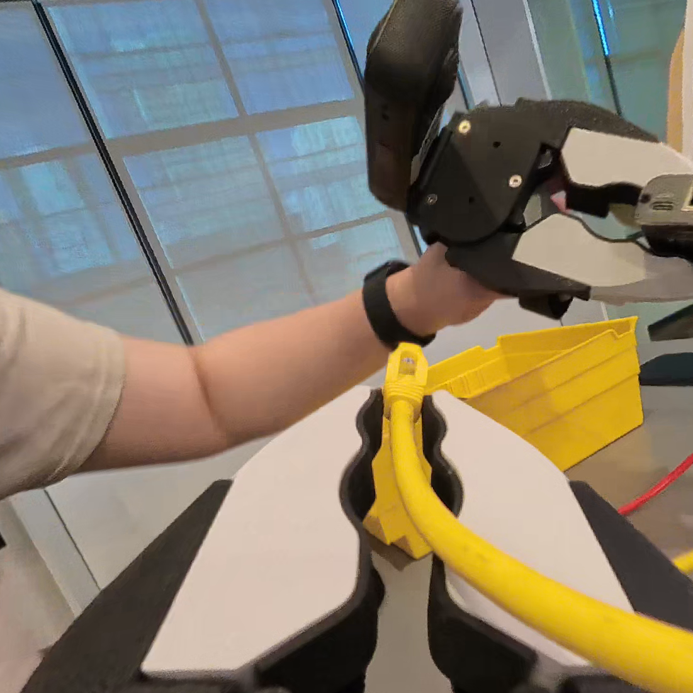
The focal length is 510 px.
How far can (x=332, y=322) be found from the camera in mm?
376

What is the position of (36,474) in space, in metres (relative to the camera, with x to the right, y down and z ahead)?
(-0.199, 0.089, 0.351)

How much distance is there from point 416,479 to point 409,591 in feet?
0.917

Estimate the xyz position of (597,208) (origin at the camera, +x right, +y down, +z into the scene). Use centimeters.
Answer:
(12.5, -6.6, 24.9)

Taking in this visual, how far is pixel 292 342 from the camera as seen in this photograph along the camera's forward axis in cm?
38.7

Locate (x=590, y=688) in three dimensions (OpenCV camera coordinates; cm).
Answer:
(3.0, 4.2, 5.3)

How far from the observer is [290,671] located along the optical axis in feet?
0.202

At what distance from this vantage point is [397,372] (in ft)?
0.456

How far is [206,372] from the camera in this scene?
410 mm

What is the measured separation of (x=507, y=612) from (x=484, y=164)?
0.241 meters

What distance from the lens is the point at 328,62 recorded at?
3.374 metres

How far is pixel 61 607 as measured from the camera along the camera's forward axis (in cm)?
234.0

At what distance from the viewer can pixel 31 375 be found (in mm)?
340

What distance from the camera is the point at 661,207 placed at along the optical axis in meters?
0.201
